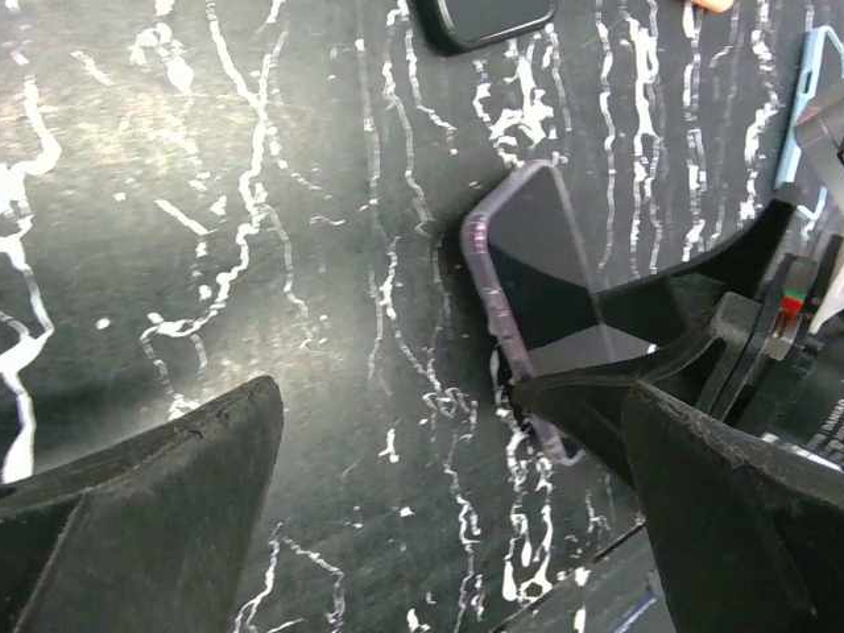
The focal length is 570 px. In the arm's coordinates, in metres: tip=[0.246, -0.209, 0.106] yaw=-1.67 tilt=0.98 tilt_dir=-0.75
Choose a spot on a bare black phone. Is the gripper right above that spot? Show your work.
Bare black phone: at (467, 25)
Spot straight below the gripper: (292, 341)
Offset right in the image ≈ 0.075 m
Offset up in the image ≈ 0.126 m
Image right, in the arm's axes = (cos(yaw), sin(yaw)) = (cos(-1.67), sin(-1.67)) = (-0.099, -0.995)
Image up, in the arm's axes = (-sin(yaw), cos(yaw)) = (0.995, -0.099)
Move = offset right × image right + offset up × image up = 0.075 × (-0.099, -0.995) + 0.126 × (0.995, -0.099) = (0.118, -0.087) m
New position = tip + move = (0.246, -0.209) + (0.118, -0.087) = (0.364, -0.296) m
Length of the move = √(0.118² + (-0.087)²) = 0.147 m
Lined up (within 0.02 m)? 0.147 ≥ 0.02, so no
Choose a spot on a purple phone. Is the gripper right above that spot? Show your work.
Purple phone: at (521, 240)
Spot straight below the gripper: (292, 341)
Offset right in the image ≈ 0.106 m
Offset up in the image ≈ 0.038 m
Image right, in the arm's axes = (cos(yaw), sin(yaw)) = (cos(-1.67), sin(-1.67)) = (-0.099, -0.995)
Image up, in the arm's axes = (-sin(yaw), cos(yaw)) = (0.995, -0.099)
Move = offset right × image right + offset up × image up = 0.106 × (-0.099, -0.995) + 0.038 × (0.995, -0.099) = (0.027, -0.109) m
New position = tip + move = (0.246, -0.209) + (0.027, -0.109) = (0.273, -0.318) m
Length of the move = √(0.027² + (-0.109)²) = 0.112 m
Lined up (within 0.02 m)? 0.112 ≥ 0.02, so no
